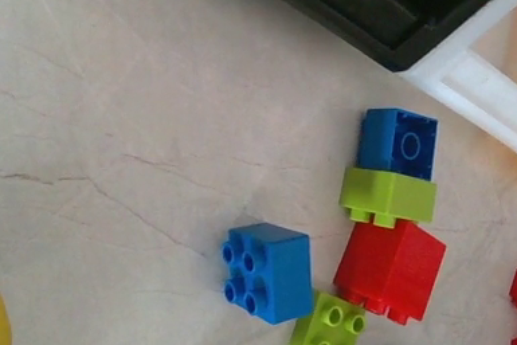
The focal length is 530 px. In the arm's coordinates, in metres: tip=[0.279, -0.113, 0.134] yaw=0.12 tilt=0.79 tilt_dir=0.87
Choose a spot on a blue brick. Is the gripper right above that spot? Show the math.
Blue brick: pixel (266, 255)
Spot straight below the gripper: (73, 229)
Offset right in the image ≈ 0.062 m
Offset up in the image ≈ -0.013 m
Image right, in the arm's axes = (cos(yaw), sin(yaw)) = (cos(0.12), sin(0.12)) = (0.993, 0.120)
Image up, in the arm's axes = (-sin(yaw), cos(yaw)) = (-0.120, 0.993)
Move = offset right * image right + offset up * image up = 0.062 * (0.993, 0.120) + (-0.013) * (-0.120, 0.993) = (0.063, -0.005) m
Target = tip + move = (0.279, -0.113) + (0.063, -0.005) = (0.342, -0.118) m
Length of the move = sqrt(0.063^2 + (-0.005)^2) = 0.063 m
Lined up (within 0.02 m)? 0.063 >= 0.02, so no
